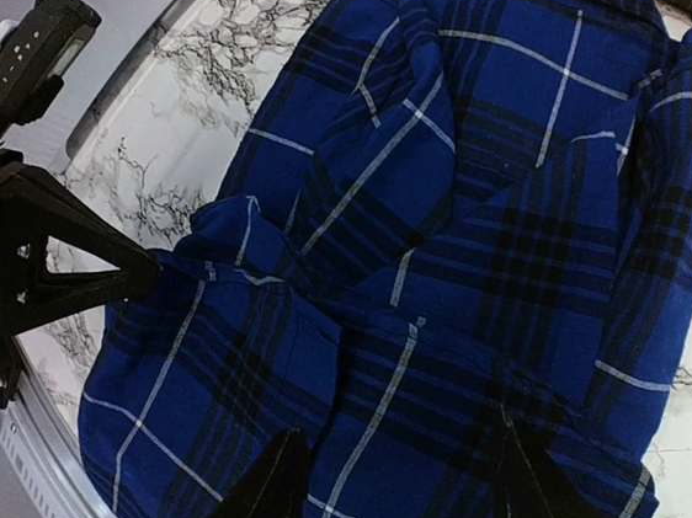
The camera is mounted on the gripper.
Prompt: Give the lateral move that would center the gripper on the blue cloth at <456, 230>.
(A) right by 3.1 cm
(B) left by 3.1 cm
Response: A

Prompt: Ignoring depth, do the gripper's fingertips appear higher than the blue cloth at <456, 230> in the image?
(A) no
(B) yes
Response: A

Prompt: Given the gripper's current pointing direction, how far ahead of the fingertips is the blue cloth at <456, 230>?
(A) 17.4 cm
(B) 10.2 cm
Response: B

